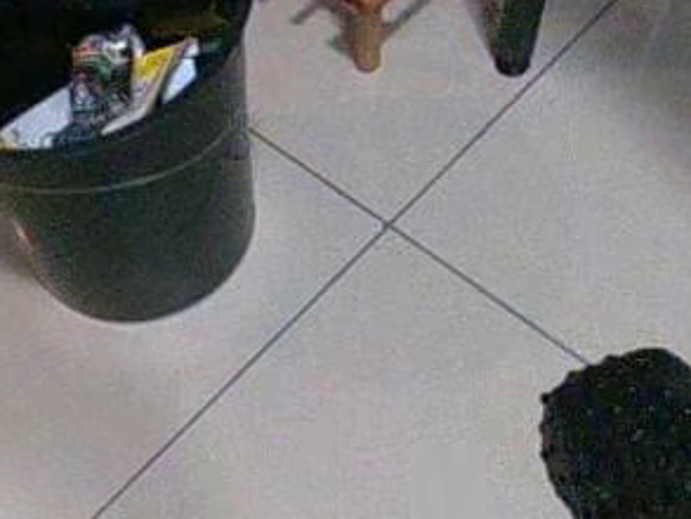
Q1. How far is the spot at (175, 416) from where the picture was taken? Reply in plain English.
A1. It's about 29.3 inches away.

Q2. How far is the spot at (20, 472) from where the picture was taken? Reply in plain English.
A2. It's about 28.4 inches away.

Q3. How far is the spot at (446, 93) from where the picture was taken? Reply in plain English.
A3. It's about 34.6 inches away.

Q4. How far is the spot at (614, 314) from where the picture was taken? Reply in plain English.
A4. It's about 30.6 inches away.

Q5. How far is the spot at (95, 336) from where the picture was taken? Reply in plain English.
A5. It's about 30.6 inches away.

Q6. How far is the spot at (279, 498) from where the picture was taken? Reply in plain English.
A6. It's about 27.9 inches away.

